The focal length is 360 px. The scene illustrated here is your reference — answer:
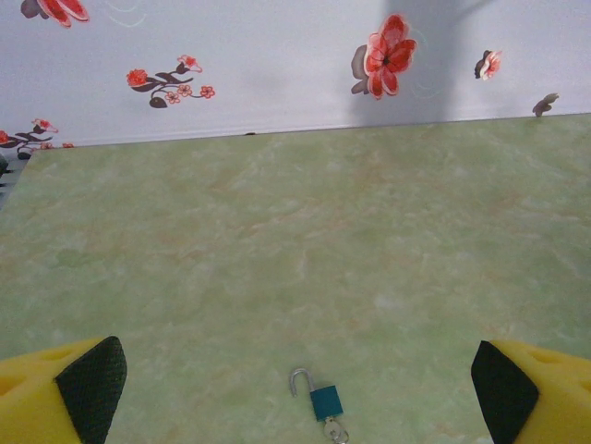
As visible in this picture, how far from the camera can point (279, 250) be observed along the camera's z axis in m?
0.440

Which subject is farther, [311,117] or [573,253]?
[311,117]

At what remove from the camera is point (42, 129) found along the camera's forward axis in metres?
0.541

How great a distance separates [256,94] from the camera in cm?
53.2

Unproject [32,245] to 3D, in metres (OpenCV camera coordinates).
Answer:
(-0.327, 0.030, 0.447)

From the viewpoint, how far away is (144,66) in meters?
0.484

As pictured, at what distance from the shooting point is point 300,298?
0.400m

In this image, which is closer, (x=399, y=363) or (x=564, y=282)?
(x=399, y=363)

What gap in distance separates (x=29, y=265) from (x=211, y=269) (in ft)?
0.723

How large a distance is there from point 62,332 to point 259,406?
0.729ft

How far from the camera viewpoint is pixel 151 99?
0.521m

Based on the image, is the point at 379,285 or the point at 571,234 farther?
the point at 571,234

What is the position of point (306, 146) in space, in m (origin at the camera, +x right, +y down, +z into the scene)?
(0.016, -0.116, 0.562)

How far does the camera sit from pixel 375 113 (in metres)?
0.576

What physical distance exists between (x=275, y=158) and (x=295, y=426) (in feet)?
1.173

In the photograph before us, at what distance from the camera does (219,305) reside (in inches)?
15.54

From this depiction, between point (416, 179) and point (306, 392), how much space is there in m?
0.325
